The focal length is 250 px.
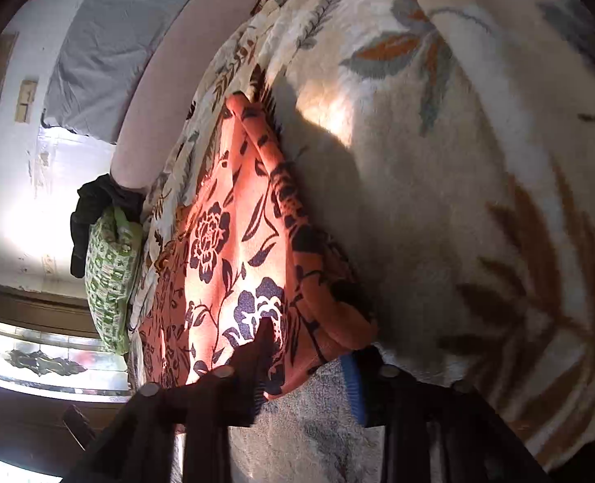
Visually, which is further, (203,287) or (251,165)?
(203,287)

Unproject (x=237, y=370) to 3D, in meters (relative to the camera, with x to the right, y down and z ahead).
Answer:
(-0.022, 0.046, 0.080)

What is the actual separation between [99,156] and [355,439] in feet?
3.561

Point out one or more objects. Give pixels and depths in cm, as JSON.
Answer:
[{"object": "garment", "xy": [225, 255], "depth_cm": 19.6}]

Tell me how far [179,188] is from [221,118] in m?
0.171

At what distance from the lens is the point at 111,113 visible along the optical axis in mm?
514

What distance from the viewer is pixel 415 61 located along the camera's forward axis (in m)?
0.113

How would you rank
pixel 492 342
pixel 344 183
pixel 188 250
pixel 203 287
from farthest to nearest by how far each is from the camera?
pixel 188 250, pixel 203 287, pixel 344 183, pixel 492 342

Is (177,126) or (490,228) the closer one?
(490,228)

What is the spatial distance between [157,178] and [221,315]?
56.2 centimetres

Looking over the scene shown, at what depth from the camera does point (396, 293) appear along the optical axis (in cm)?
10.6

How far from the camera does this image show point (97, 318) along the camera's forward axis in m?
0.621

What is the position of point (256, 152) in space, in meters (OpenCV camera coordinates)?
(-0.029, -0.064, 0.172)

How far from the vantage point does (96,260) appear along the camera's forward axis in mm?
569

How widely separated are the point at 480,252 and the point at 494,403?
62mm

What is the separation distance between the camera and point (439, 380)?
81mm

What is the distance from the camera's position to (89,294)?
61.1 cm

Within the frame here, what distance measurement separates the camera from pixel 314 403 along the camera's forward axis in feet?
0.415
